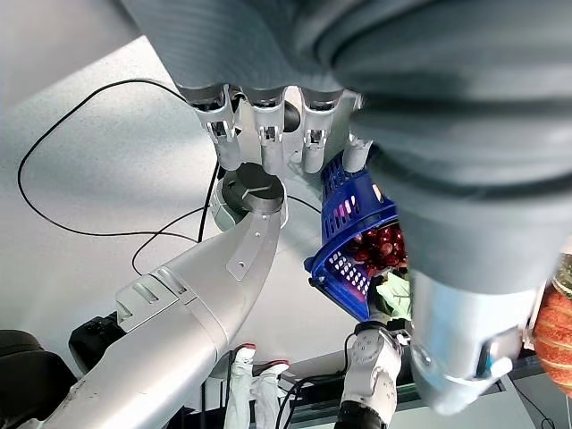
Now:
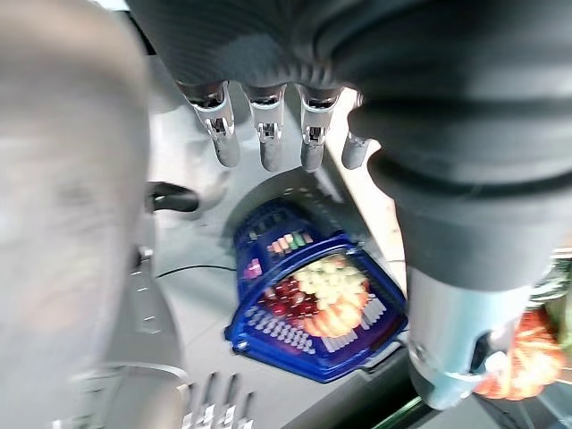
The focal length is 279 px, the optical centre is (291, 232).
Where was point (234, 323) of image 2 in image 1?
[318, 256]
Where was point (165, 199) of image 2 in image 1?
hidden
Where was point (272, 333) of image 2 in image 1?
[347, 276]
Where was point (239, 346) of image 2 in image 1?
[319, 279]
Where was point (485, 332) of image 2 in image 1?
on the gripper
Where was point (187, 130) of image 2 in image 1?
hidden
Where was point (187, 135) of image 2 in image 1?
hidden
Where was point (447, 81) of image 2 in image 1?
on the gripper
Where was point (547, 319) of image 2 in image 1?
out of view
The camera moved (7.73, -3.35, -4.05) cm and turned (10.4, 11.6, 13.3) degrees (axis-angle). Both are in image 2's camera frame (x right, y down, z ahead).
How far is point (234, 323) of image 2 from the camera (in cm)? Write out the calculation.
Same point in image 1: (318, 256)
Lens distortion: small
Corrected for the turn = (318, 256) rotated by (-10.4, -11.6, -13.3) degrees = (273, 308)
Shift in x = 273 - 234 = 39 px
Pixels from centre = 273 - 291 = -18 px
Depth = (focal length * move right - pixels from centre * move ahead) / shift = (279 * 7.73 - (-18) * (-4.05)) / 39 = (2156.67 - 72.9) / 39 = 2083.77 / 39 = 53.4 cm
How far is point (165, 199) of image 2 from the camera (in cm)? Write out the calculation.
Same point in image 1: hidden, so can't triangulate
Depth by eye ~ 63.5 cm
